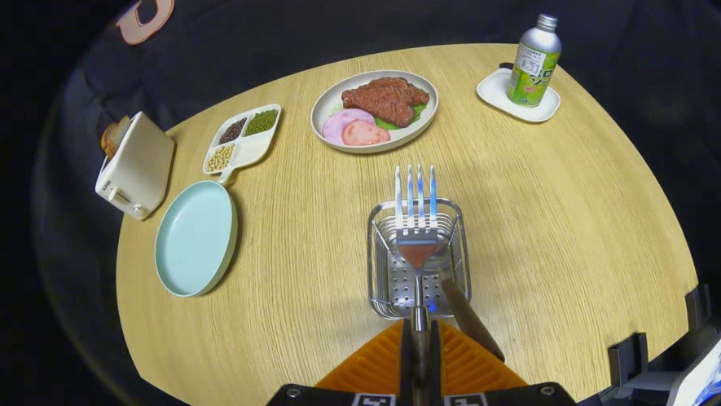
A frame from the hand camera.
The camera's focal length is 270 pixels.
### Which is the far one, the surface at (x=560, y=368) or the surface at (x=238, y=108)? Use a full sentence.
Of the surface at (x=560, y=368) and the surface at (x=238, y=108), the one with the larger depth is the surface at (x=238, y=108).

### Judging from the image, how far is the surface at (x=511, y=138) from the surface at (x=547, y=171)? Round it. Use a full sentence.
Between the surface at (x=511, y=138) and the surface at (x=547, y=171), the distance is 8 centimeters.

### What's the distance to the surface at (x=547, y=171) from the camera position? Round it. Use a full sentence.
Along the camera's viewing axis, the surface at (x=547, y=171) is 29 centimeters out.

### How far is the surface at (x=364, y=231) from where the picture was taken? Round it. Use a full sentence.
Looking through the camera, the surface at (x=364, y=231) is about 32 centimeters away.

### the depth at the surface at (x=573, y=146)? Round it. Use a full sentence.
The surface at (x=573, y=146) is at a depth of 30 centimeters.

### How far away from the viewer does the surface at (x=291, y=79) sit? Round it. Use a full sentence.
The surface at (x=291, y=79) lies at roughly 57 centimeters from the camera.

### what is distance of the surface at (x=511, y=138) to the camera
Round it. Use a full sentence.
The camera sees the surface at (x=511, y=138) at a depth of 33 centimeters.

